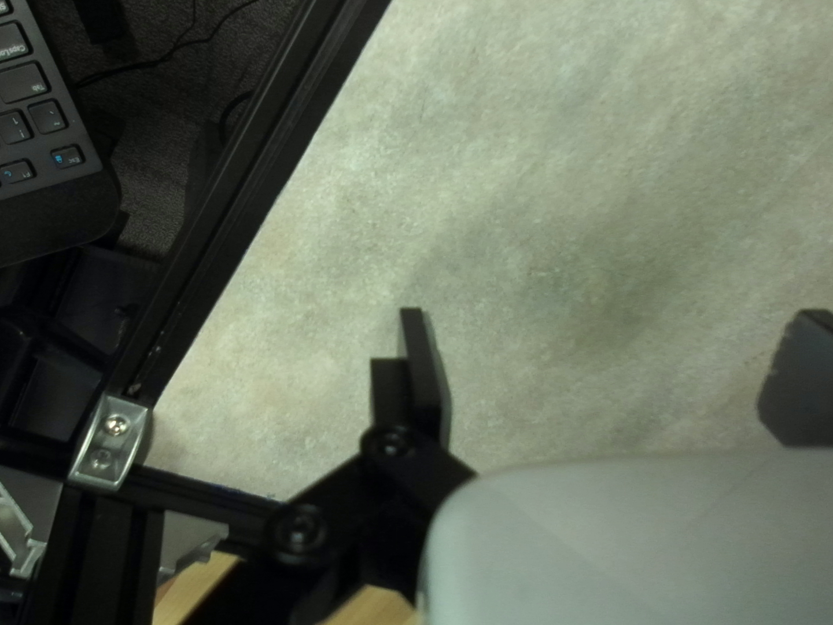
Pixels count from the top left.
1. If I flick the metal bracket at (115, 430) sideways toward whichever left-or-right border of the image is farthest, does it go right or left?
right
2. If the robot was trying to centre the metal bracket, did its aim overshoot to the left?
no
